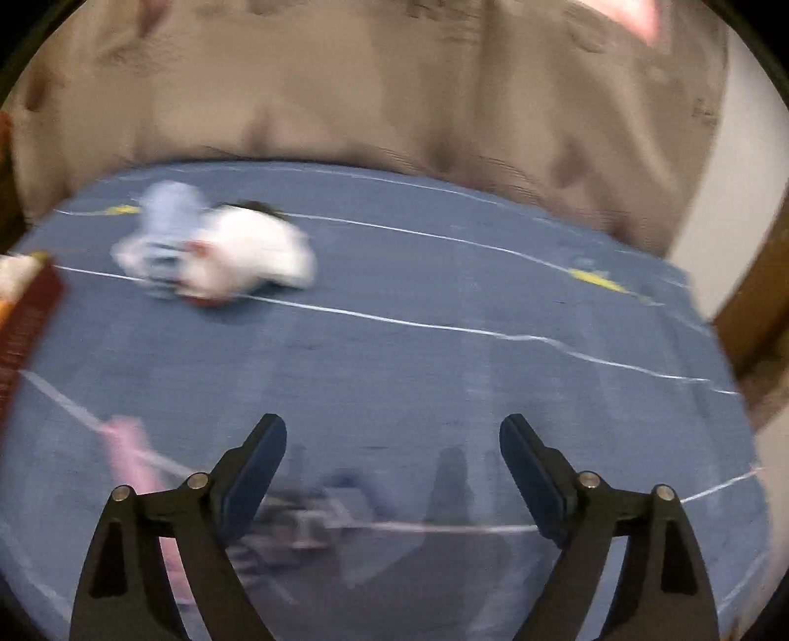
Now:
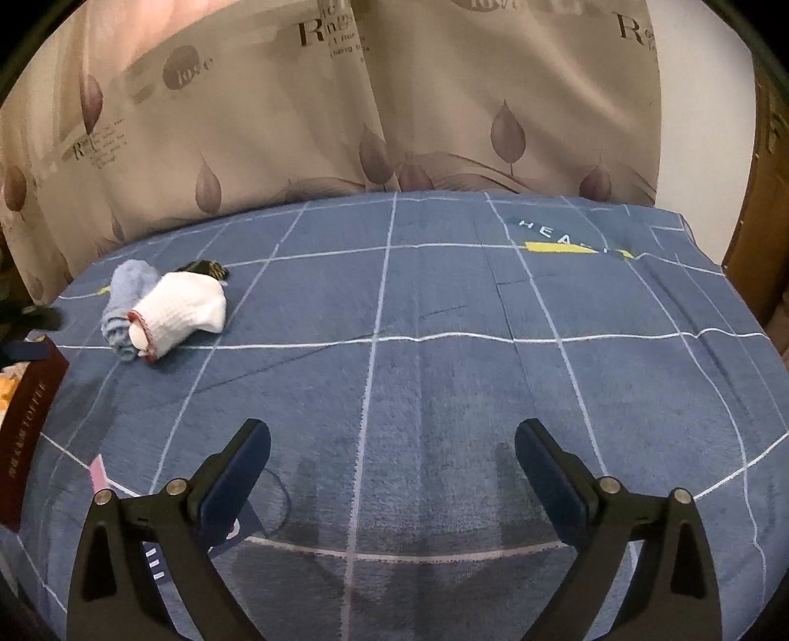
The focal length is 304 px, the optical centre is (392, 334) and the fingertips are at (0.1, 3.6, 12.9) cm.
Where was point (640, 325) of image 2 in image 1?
[646, 362]
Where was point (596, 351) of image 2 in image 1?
[608, 376]
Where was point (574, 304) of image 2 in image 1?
[597, 331]
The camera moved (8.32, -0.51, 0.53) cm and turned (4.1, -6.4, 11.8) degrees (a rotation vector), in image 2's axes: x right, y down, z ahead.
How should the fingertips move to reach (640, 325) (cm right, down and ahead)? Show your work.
In image 1: (646, 362)
Lens distortion: too large to triangulate
Depth ~ 18.1 cm
Right of the camera ~ 19.6 cm
Down from the camera ~ -0.7 cm
Offset = (right, down, depth) - fingertips = (19.6, -0.7, 18.1) - (0.1, 3.6, 12.9) = (19.5, -4.3, 5.2) cm
Between the fingers? no
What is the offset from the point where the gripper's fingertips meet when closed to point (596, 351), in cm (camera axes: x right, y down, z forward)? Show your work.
In image 1: (608, 376)
Lens distortion: too large to triangulate
Depth ~ 17.0 cm
Right of the camera ~ 13.7 cm
Down from the camera ~ 1.1 cm
Offset = (right, down, depth) - fingertips = (13.7, 1.1, 17.0) - (0.1, 3.6, 12.9) = (13.6, -2.5, 4.1) cm
Between the fingers? no
